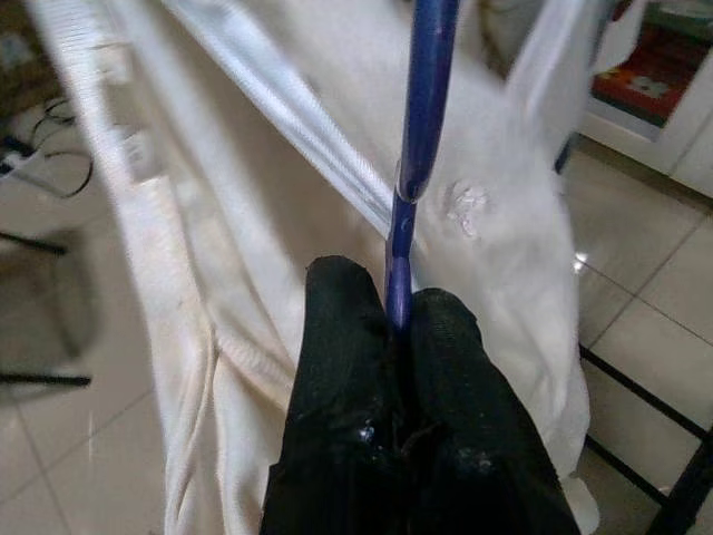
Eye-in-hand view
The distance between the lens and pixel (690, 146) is 930 mm.
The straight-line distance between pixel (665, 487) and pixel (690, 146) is 674 mm.
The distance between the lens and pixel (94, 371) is 971 mm.
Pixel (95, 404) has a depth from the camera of 928 mm.
